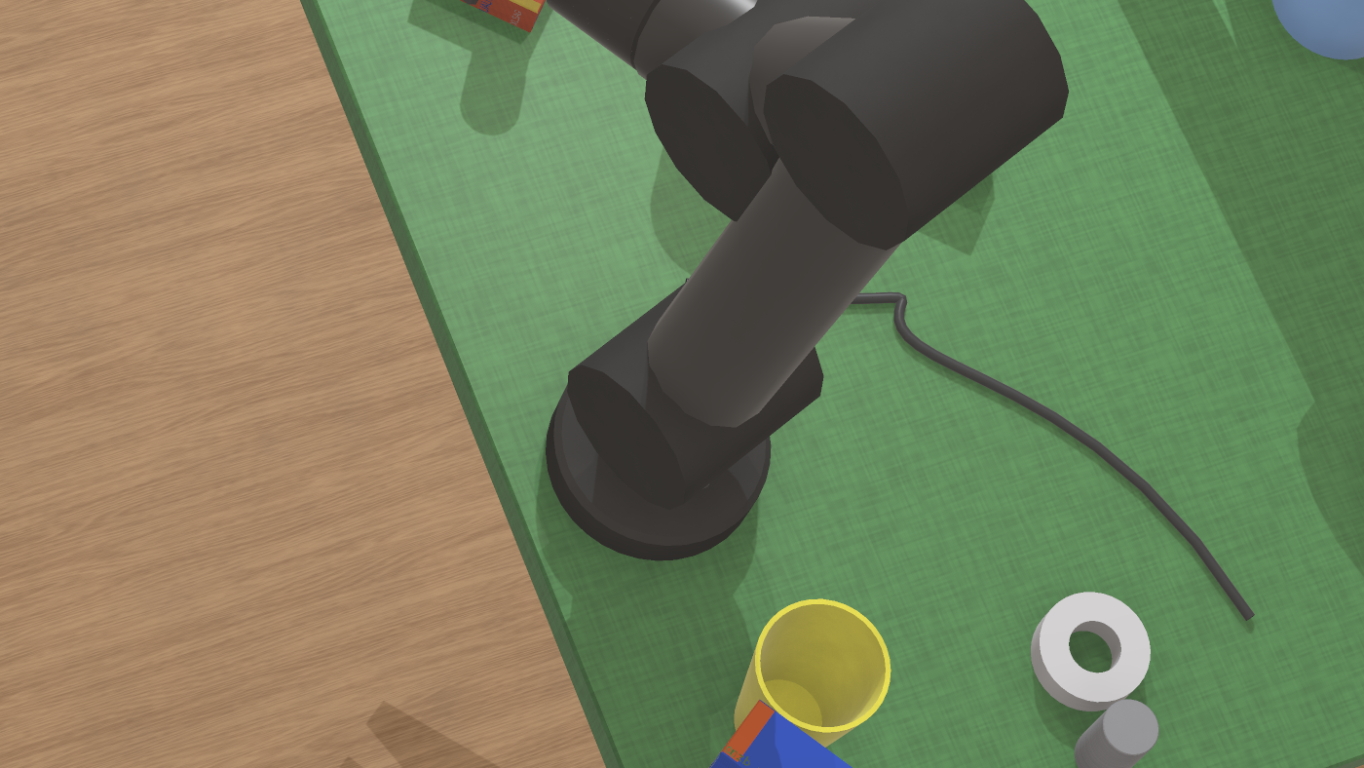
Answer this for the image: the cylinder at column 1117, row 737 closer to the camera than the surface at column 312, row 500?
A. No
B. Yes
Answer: B.
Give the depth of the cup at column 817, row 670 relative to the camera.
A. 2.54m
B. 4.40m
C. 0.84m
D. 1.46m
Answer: A.
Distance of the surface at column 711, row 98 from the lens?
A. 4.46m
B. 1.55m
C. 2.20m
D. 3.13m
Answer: C.
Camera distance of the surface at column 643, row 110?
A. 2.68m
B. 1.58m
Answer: A.
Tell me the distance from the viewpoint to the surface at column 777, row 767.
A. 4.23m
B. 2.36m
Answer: B.
